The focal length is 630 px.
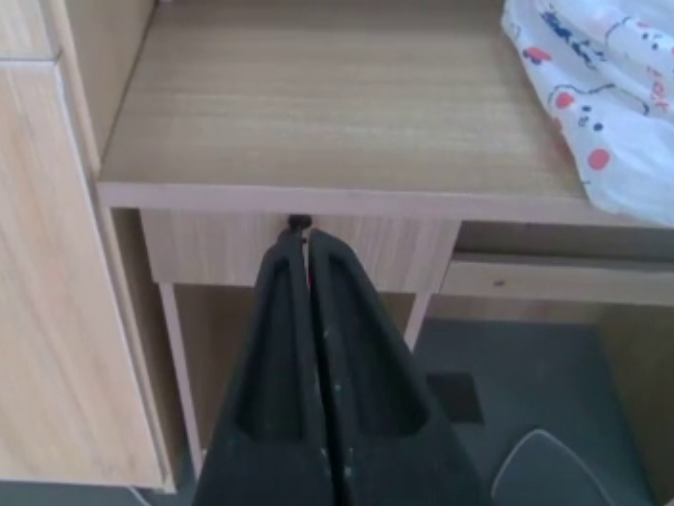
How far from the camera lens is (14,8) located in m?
0.372

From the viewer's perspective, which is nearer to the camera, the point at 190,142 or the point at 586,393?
the point at 190,142

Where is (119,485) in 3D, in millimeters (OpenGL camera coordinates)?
(-364, -393, -997)

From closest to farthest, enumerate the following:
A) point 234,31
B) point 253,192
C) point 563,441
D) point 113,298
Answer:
point 253,192
point 113,298
point 234,31
point 563,441

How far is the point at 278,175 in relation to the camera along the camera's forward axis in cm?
51.3

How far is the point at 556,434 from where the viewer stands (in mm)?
1144

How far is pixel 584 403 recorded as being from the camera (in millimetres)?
1188

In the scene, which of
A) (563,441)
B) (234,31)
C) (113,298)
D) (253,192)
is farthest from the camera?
(563,441)

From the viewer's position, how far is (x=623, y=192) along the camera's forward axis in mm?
520

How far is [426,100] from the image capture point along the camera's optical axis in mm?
610

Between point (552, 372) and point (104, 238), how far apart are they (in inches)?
37.24

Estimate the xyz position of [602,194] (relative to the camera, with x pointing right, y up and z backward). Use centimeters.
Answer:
(20.4, 4.4, -52.8)

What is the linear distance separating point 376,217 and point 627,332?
0.820m

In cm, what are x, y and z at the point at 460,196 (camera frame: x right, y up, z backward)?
(9.6, 4.4, -52.3)

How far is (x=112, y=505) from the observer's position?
3.198 feet

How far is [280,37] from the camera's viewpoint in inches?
26.29

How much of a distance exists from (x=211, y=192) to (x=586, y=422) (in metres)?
0.924

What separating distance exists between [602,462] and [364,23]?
0.845 metres

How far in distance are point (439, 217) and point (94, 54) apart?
30.2 centimetres

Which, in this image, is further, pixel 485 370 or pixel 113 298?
pixel 485 370

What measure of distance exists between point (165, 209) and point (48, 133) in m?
0.117

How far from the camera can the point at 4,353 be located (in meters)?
0.639
